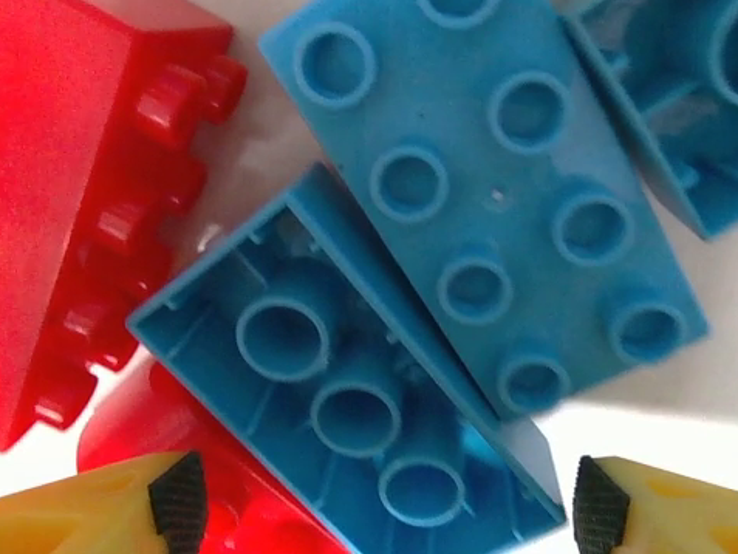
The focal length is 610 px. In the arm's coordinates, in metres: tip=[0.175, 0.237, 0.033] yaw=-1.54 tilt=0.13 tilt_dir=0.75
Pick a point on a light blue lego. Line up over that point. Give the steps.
Light blue lego: at (432, 73)
Going straight down, the gripper lands at: (391, 483)
Offset right in the picture ≈ 0.004 m
Offset up in the picture ≈ 0.060 m
Picture right, in the arm's axes = (cos(yaw), sin(yaw)) = (cos(-1.54), sin(-1.54)) = (0.031, -1.000)
Picture up, in the arm's axes = (-sin(yaw), cos(yaw)) = (1.000, 0.031)
Move = offset right · picture right + offset up · picture up = 0.004 · (0.031, -1.000) + 0.060 · (1.000, 0.031) = (0.060, -0.002) m
Target = tip + move = (0.175, 0.237) + (0.060, -0.002) = (0.235, 0.235) m
Distance to move = √(0.060² + (-0.002)²) = 0.060 m
Lined up before moving (within 0.02 m)? 0.060 ≥ 0.02, so no
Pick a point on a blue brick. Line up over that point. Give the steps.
Blue brick: at (731, 48)
Going straight down, the gripper lands at: (391, 483)
Offset right in the picture ≈ 0.039 m
Offset up in the picture ≈ 0.063 m
Picture right, in the arm's axes = (cos(yaw), sin(yaw)) = (cos(-1.54), sin(-1.54)) = (0.031, -1.000)
Picture up, in the arm's axes = (-sin(yaw), cos(yaw)) = (1.000, 0.031)
Move = offset right · picture right + offset up · picture up = 0.039 · (0.031, -1.000) + 0.063 · (1.000, 0.031) = (0.064, -0.037) m
Target = tip + move = (0.175, 0.237) + (0.064, -0.037) = (0.239, 0.200) m
Distance to move = √(0.064² + (-0.037)²) = 0.074 m
Lined up before moving (within 0.02 m)? 0.074 ≥ 0.02, so no
